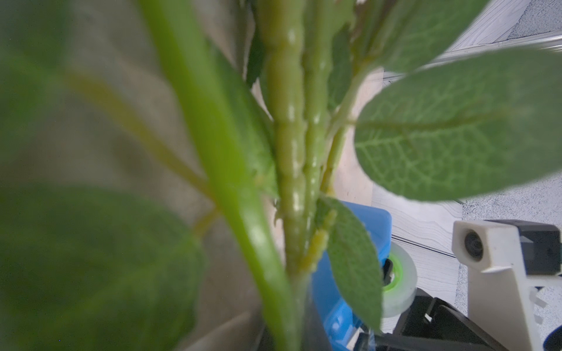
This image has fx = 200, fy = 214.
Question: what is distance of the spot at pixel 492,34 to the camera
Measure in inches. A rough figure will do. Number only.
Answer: 16

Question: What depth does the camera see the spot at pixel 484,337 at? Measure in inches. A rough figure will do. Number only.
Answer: 5

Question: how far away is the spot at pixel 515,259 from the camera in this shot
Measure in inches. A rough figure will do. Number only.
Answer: 5

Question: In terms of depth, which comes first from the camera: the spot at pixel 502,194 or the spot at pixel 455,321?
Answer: spot at pixel 455,321

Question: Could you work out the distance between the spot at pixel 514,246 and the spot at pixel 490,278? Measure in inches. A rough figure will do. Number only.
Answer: 1

